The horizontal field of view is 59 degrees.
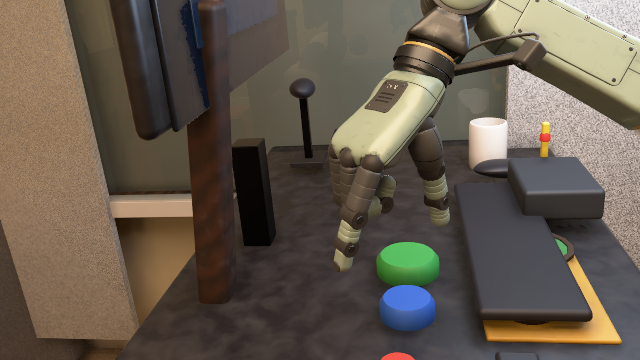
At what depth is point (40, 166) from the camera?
163.7 cm

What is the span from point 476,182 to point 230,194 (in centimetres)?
61.6

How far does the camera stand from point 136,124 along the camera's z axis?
604 millimetres

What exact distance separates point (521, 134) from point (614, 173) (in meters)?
0.25

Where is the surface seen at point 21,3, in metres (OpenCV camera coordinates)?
(-0.775, -0.459, 1.468)

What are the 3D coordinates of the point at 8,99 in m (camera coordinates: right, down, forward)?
(-0.868, -0.224, 1.574)

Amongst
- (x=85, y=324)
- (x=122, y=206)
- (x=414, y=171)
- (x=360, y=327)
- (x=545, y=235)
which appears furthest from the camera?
(x=85, y=324)

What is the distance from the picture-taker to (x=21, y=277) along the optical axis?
70.71 inches

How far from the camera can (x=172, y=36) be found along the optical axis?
0.63 meters

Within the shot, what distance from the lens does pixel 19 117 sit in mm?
1590

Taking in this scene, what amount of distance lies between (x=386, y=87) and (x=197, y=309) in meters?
0.47

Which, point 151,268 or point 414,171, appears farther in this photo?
point 151,268

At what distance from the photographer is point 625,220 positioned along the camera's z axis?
4.714 feet

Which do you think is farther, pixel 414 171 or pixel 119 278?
pixel 119 278

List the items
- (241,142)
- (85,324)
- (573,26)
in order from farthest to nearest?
1. (85,324)
2. (241,142)
3. (573,26)

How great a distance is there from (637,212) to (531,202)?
0.65 metres

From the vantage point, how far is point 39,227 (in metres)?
1.72

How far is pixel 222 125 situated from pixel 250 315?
0.28 metres

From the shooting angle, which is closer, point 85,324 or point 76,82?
point 76,82

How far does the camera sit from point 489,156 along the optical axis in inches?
49.56

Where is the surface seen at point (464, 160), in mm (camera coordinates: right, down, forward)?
(348, -47, 1359)

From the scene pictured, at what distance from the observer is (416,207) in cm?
112.5

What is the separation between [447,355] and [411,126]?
0.32 meters
